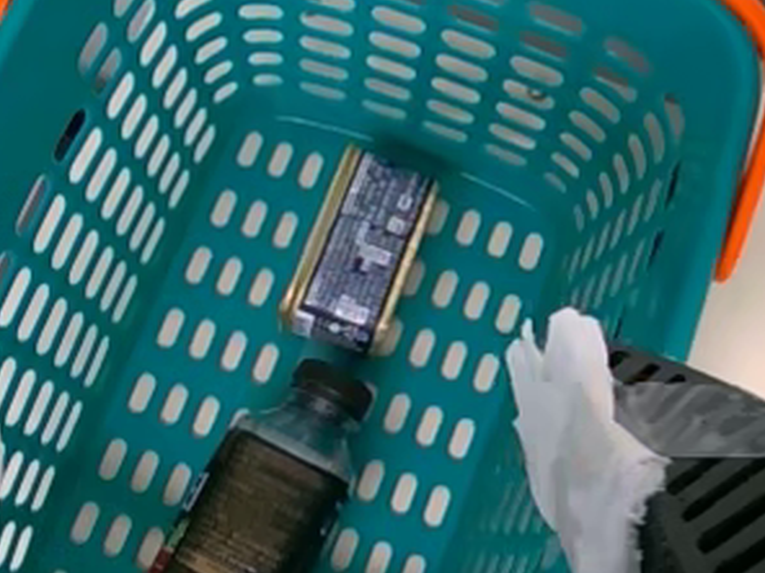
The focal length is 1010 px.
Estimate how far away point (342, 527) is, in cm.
51.8
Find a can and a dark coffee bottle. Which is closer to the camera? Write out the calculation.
Can: at (360, 246), depth ≈ 49.2 cm
Dark coffee bottle: at (241, 566), depth ≈ 44.1 cm
Depths: 44.1 < 49.2
Answer: dark coffee bottle
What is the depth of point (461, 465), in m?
0.523
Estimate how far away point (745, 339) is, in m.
0.396
